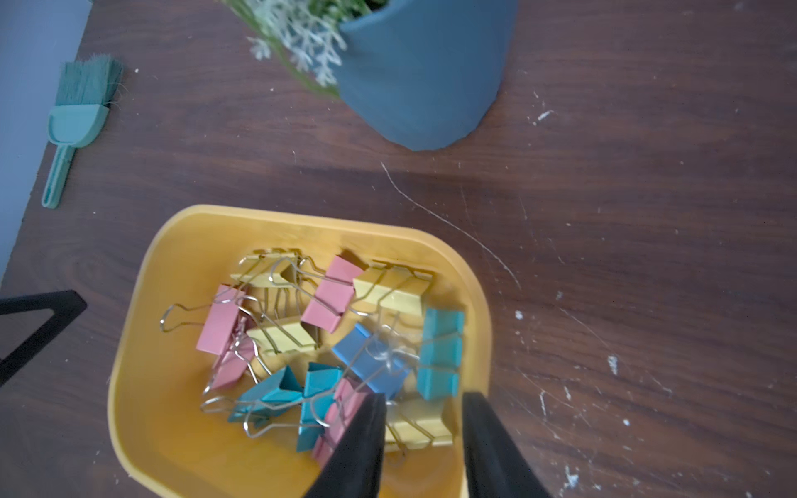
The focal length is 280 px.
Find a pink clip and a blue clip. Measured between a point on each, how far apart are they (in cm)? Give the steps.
Pink clip: pixel (336, 294), depth: about 21.2 cm
Blue clip: pixel (386, 381), depth: about 19.0 cm
Offset in the image plane: about 6.5 cm
Depth offset = 21.2 - 19.0 = 2.2 cm
Distance = sqrt(offset in the image plane^2 + depth offset^2) = sqrt(6.5^2 + 2.2^2) = 6.9 cm
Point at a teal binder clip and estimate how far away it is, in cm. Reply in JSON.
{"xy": [325, 376], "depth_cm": 20.2}
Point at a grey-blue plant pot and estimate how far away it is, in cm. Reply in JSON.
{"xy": [419, 73], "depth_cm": 12.7}
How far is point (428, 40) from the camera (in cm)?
11.2
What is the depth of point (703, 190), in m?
0.169
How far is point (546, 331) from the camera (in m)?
0.179
